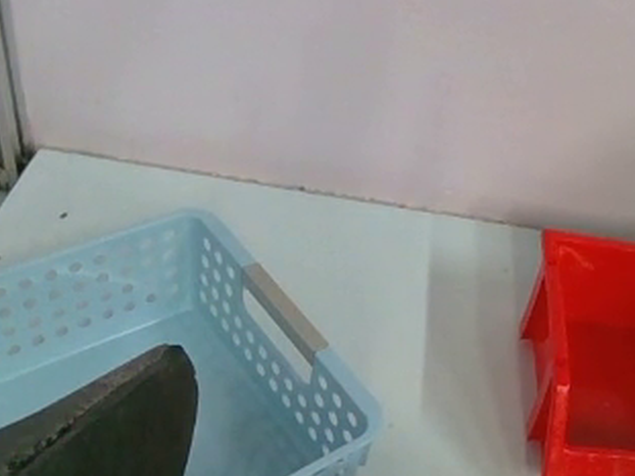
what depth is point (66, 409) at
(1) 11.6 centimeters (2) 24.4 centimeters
1

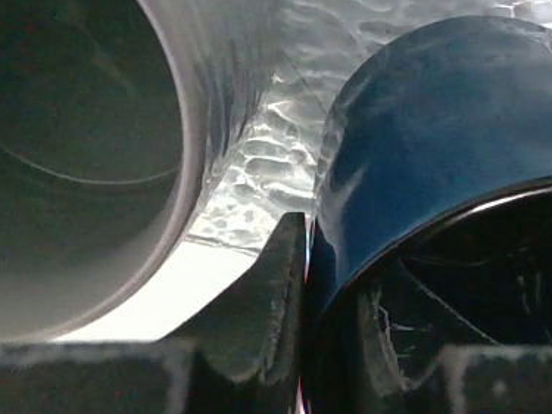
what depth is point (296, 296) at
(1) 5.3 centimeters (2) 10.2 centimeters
2

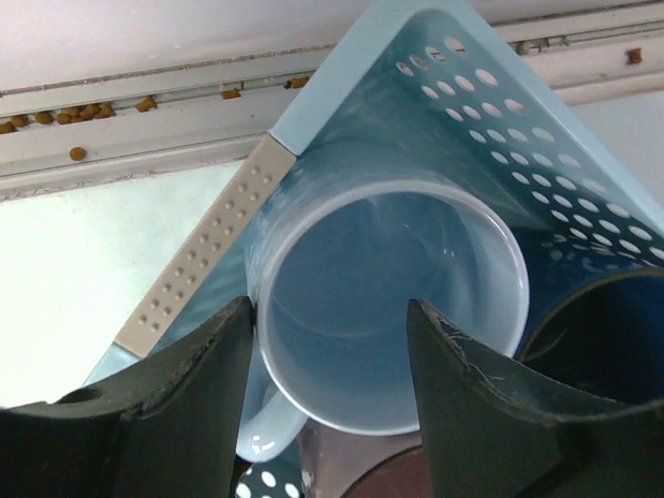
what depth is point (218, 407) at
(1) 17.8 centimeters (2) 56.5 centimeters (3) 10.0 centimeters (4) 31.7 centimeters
3

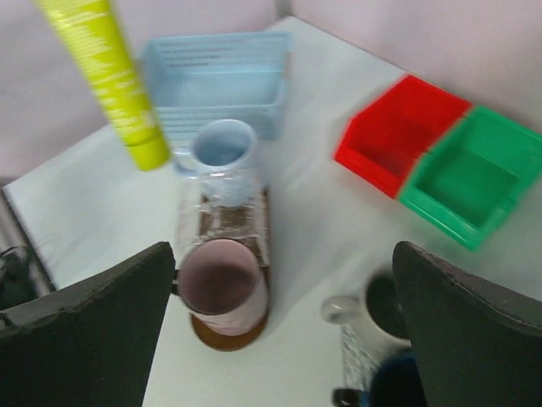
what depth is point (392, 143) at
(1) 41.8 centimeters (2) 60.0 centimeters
2

